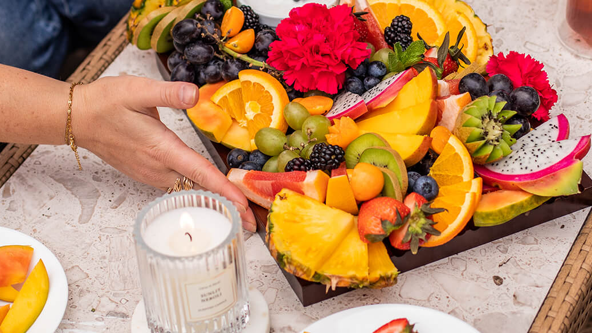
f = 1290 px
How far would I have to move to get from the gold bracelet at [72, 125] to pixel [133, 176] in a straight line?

about 6.2 cm

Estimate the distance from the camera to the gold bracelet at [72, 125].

about 99.9 cm

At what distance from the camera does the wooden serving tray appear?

about 92.7 cm

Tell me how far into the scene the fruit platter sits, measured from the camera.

about 100.0 cm

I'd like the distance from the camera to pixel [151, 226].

about 85.0 cm

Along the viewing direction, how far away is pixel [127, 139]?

about 98.2 cm

